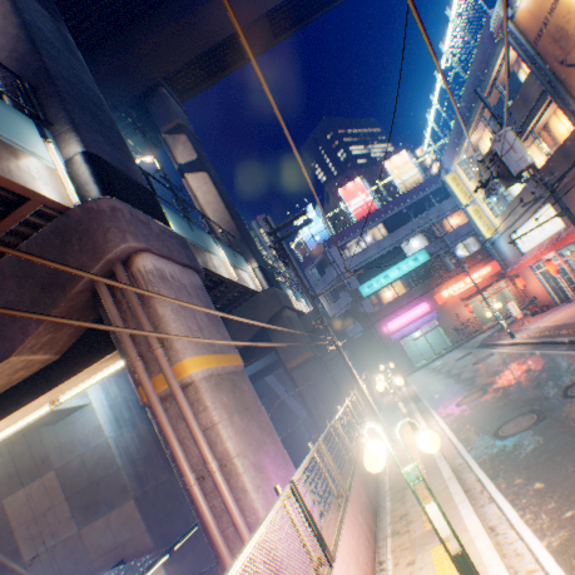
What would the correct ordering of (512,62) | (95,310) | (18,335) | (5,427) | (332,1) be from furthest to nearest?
(332,1), (512,62), (5,427), (95,310), (18,335)

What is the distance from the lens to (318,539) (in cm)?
519

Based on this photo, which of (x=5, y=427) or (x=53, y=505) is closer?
(x=5, y=427)

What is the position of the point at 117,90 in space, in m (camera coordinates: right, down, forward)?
(-10.07, -11.82, 25.52)

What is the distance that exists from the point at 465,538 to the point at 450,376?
18097 mm

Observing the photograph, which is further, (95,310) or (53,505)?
(53,505)

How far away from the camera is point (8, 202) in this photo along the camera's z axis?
910 centimetres

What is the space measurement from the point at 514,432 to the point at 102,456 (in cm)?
1804

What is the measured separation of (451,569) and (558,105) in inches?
632

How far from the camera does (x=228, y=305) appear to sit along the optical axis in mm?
22591

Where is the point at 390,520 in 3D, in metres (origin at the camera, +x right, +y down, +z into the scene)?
(2.21, 4.96, 8.27)

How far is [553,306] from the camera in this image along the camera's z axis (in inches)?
944

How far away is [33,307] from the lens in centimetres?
938

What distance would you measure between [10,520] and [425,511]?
2268cm

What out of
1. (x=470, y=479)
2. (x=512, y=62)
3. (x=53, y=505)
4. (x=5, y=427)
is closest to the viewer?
(x=470, y=479)

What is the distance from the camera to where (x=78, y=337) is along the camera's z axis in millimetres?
10618

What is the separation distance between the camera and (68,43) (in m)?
13.8

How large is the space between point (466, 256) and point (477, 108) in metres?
20.7

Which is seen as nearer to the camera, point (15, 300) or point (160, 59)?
point (15, 300)

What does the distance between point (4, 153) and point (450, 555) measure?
10.3 m

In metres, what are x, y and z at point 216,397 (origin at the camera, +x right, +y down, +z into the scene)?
(-1.52, 2.45, 9.04)

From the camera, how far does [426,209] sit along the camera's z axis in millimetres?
40458

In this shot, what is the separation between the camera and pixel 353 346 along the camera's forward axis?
4171 cm
